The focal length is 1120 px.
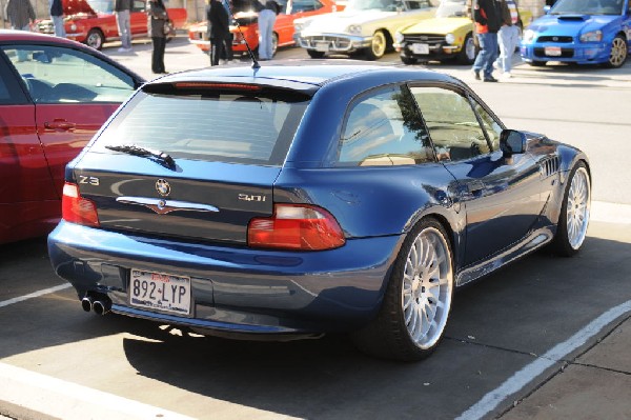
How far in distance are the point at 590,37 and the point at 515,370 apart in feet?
54.4

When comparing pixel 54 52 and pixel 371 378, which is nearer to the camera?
pixel 371 378

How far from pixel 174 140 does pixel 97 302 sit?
0.89 metres

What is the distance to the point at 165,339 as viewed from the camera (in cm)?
608

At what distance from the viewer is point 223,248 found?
17.1 ft

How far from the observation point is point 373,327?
17.9 feet

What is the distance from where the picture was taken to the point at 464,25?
76.2ft

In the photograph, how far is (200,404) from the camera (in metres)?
5.11

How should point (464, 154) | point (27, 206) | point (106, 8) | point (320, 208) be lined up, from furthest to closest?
point (106, 8), point (27, 206), point (464, 154), point (320, 208)

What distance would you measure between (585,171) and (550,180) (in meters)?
0.79

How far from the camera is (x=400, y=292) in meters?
5.43

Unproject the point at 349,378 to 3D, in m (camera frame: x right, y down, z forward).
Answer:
(0.17, 0.82, 5.46)

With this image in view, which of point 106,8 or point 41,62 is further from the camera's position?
point 106,8

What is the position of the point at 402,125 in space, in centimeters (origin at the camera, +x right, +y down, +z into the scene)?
(46, -45, 596)

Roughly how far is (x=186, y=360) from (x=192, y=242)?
76cm

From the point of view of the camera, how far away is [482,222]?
6.32 metres

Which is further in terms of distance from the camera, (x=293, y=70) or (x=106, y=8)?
(x=106, y=8)

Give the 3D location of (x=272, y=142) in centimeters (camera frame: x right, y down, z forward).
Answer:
(-20, -32, 536)

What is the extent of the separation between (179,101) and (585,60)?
54.6 ft

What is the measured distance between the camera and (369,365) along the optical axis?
565cm

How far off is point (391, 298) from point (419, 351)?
397 millimetres

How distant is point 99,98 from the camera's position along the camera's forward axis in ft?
28.1

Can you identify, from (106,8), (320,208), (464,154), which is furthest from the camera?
(106,8)
